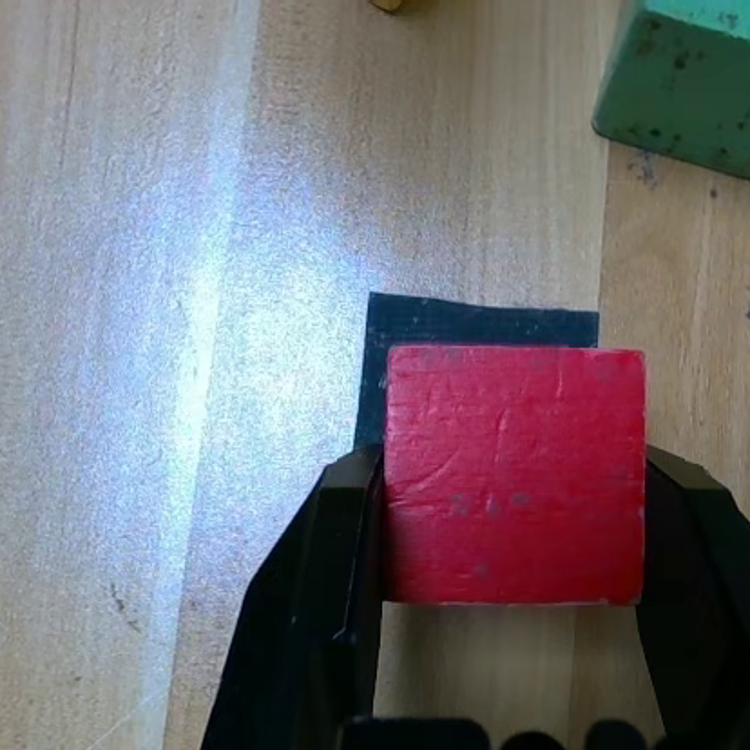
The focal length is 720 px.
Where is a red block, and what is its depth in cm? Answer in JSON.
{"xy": [515, 444], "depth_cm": 11.6}
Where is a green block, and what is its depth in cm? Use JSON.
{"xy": [716, 82], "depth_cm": 13.8}
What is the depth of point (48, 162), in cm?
16.0
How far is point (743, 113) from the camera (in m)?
0.143
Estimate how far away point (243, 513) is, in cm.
15.1
